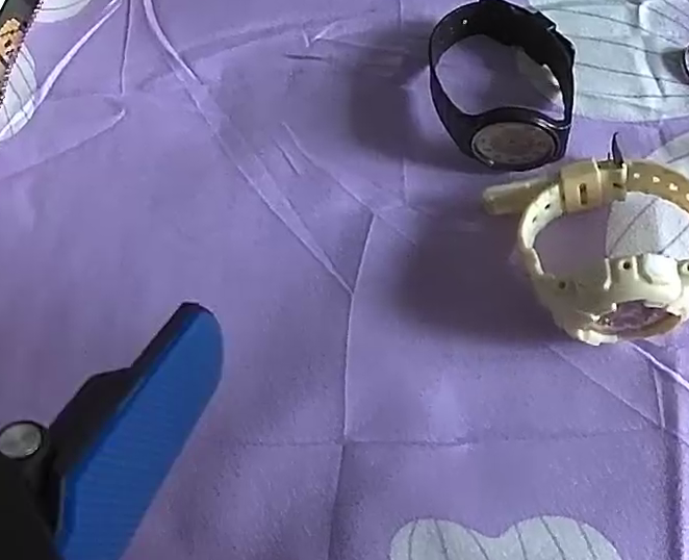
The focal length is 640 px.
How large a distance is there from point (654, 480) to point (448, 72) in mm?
174

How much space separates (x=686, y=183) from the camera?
188 millimetres

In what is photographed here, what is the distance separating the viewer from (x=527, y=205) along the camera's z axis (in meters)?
0.21

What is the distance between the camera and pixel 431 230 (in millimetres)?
230

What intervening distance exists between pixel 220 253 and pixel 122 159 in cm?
7.2

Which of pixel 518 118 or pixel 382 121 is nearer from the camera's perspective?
pixel 518 118

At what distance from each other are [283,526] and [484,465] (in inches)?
2.88

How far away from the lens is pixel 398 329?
22.4 centimetres

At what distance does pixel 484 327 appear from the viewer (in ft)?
0.71

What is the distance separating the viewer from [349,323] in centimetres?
23.0

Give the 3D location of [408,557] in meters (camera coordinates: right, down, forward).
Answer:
(0.017, 0.095, 0.202)

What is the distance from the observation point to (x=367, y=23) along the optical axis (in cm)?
26.1

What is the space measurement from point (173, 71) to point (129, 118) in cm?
3.0

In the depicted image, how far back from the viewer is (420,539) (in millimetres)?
202

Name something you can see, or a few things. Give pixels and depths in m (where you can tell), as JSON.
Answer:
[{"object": "purple flowered cloth", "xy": [233, 194], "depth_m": 0.256}, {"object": "black watch", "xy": [502, 100]}, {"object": "cream watch", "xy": [611, 256]}]

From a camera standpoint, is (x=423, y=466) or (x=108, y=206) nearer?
(x=423, y=466)

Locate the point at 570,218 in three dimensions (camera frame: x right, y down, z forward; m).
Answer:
(0.081, -0.021, 0.218)

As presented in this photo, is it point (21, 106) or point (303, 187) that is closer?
point (303, 187)
